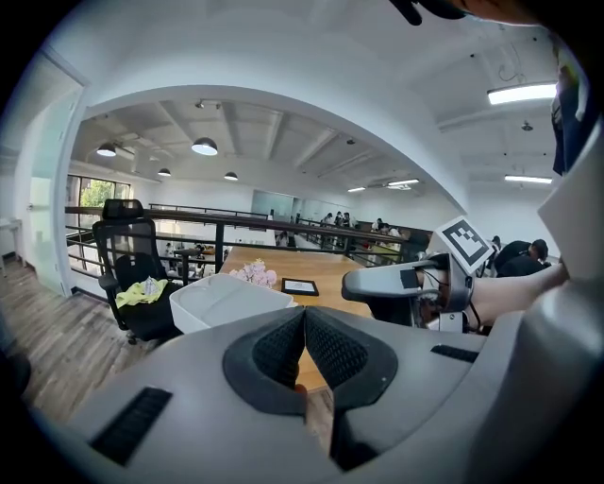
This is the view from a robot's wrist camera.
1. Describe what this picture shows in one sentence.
A fisheye view past a gripper's dark jaws shows a wooden table with a white bin, pink flowers and a dark-framed item, beside an office chair and a railing overlooking a busy open workspace.
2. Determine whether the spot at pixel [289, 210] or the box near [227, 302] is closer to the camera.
the box near [227, 302]
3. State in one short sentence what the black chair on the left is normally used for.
It is normally used for sitting on, such as when working at a desk.
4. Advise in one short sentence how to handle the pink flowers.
Hold them gently and avoid squeezing the petals.
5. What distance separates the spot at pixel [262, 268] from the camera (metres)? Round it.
0.6 metres
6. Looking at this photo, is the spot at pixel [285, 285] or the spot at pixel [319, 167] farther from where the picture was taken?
the spot at pixel [319, 167]
